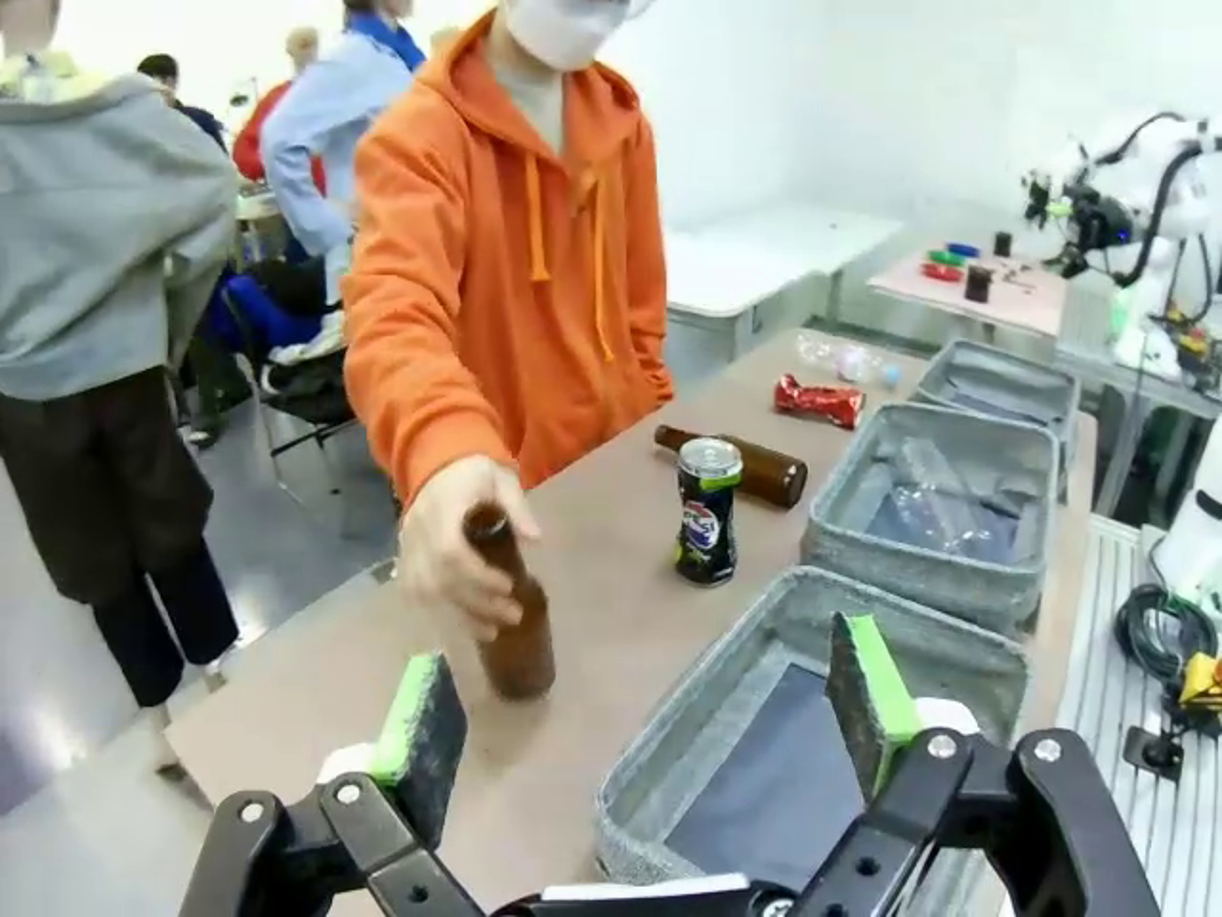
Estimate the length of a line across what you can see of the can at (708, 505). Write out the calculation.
True span ≈ 13.8 cm
Edges: (707, 585), (710, 438)
Apparent span = √((710 − 707)² + (585 − 438)²) = 147 px
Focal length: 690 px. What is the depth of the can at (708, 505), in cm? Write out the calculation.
Distance = focal length × true span / apparent span = 690 × 13.8 / 147 = 64.8 cm
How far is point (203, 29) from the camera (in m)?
2.89
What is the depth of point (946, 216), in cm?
312.3
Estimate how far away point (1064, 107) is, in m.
2.48
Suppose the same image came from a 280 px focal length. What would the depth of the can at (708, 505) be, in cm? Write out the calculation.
Distance = focal length × true span / apparent span = 280 × 13.8 / 147 = 26.3 cm
